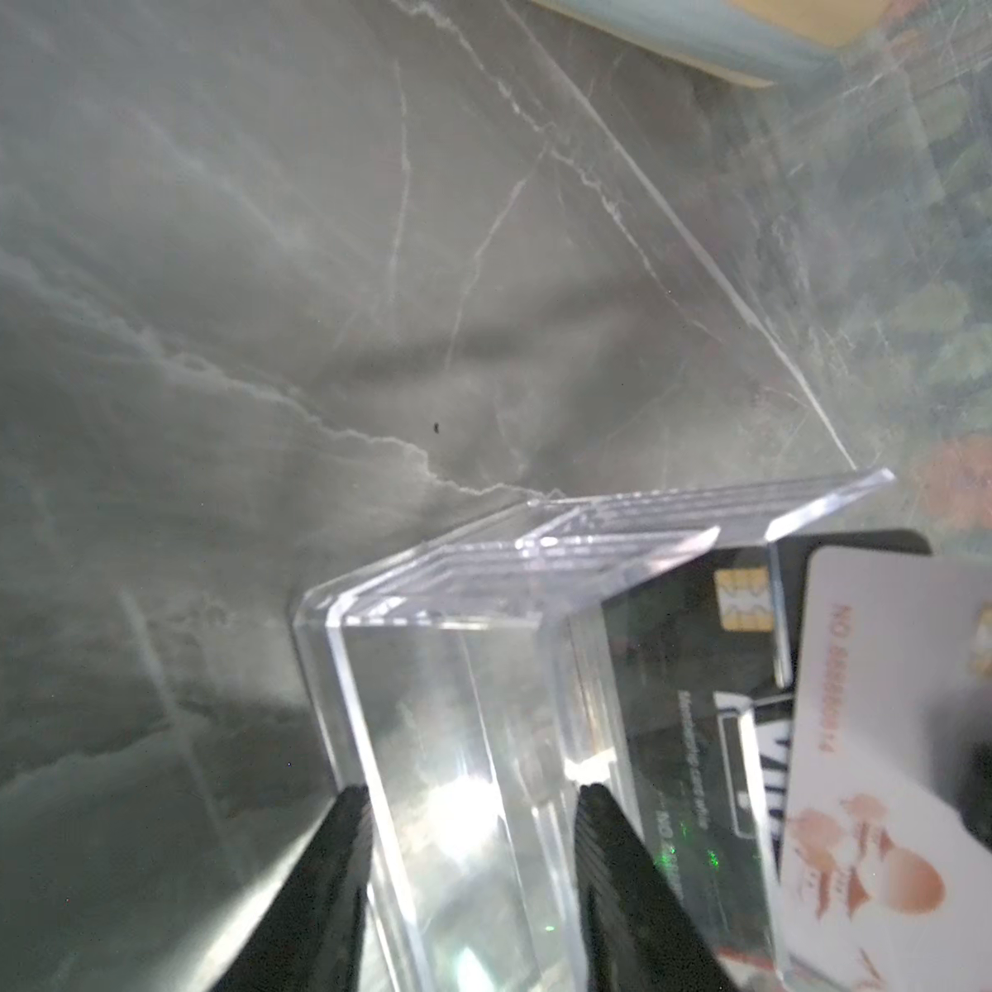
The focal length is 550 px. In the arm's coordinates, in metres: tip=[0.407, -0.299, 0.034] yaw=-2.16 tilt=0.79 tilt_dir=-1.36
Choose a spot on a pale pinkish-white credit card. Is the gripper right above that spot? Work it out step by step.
Pale pinkish-white credit card: pixel (917, 730)
Spot straight below the gripper: (409, 771)
Error right in the picture ≈ 0.049 m
Error up in the picture ≈ 0.016 m
Picture right, in the arm's axes = (cos(yaw), sin(yaw)) = (cos(-2.16), sin(-2.16)) = (-0.556, -0.831)
Picture up, in the arm's axes = (-sin(yaw), cos(yaw)) = (0.831, -0.556)
Move = error right × picture right + error up × picture up = 0.049 × (-0.556, -0.831) + 0.016 × (0.831, -0.556) = (-0.014, -0.050) m
Target = tip + move = (0.407, -0.299) + (-0.014, -0.050) = (0.393, -0.349) m
Distance to move = √((-0.014)² + (-0.050)²) = 0.052 m
Lined up (within 0.02 m)? 0.052 ≥ 0.02, so no
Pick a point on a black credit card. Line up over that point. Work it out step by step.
Black credit card: pixel (683, 687)
Spot straight below the gripper: (409, 771)
Error right in the picture ≈ 0.043 m
Error up in the picture ≈ 0.015 m
Picture right, in the arm's axes = (cos(yaw), sin(yaw)) = (cos(-2.16), sin(-2.16)) = (-0.556, -0.831)
Picture up, in the arm's axes = (-sin(yaw), cos(yaw)) = (0.831, -0.556)
Move = error right × picture right + error up × picture up = 0.043 × (-0.556, -0.831) + 0.015 × (0.831, -0.556) = (-0.011, -0.044) m
Target = tip + move = (0.407, -0.299) + (-0.011, -0.044) = (0.396, -0.343) m
Distance to move = √((-0.011)² + (-0.044)²) = 0.045 m
Lined up already (within 0.02 m)? 0.045 ≥ 0.02, so no
